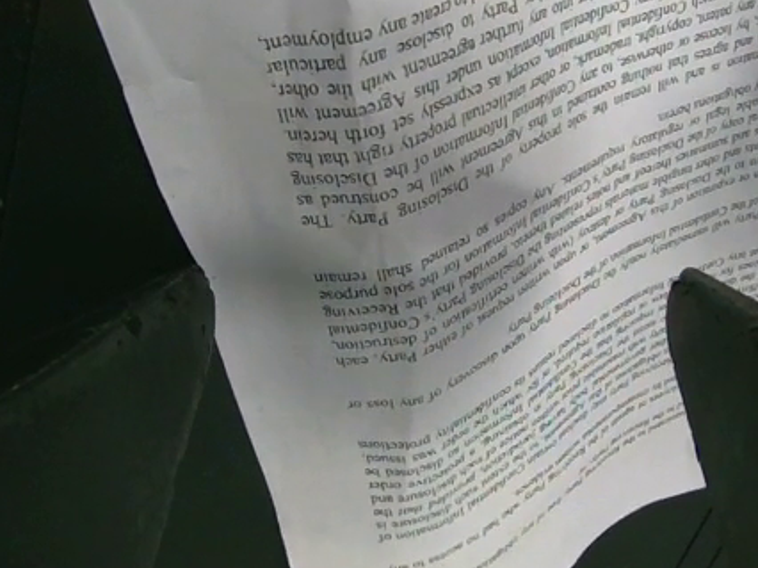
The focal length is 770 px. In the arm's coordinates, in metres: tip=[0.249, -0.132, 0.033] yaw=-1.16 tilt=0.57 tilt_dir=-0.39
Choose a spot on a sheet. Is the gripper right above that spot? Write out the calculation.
Sheet: pixel (564, 73)
Going straight down, the gripper lands at: (400, 233)
Error right in the picture: about 0.037 m
Error up in the picture: about 0.031 m
Picture right, in the arm's axes = (cos(yaw), sin(yaw)) = (cos(-1.16), sin(-1.16)) = (0.399, -0.917)
Picture up, in the arm's axes = (-sin(yaw), cos(yaw)) = (0.917, 0.399)
Move = error right * picture right + error up * picture up = 0.037 * (0.399, -0.917) + 0.031 * (0.917, 0.399) = (0.043, -0.022) m
Target = tip + move = (0.249, -0.132) + (0.043, -0.022) = (0.292, -0.154) m
Distance to move = sqrt(0.043^2 + (-0.022)^2) = 0.048 m
Lined up (within 0.02 m)? 0.048 >= 0.02, so no
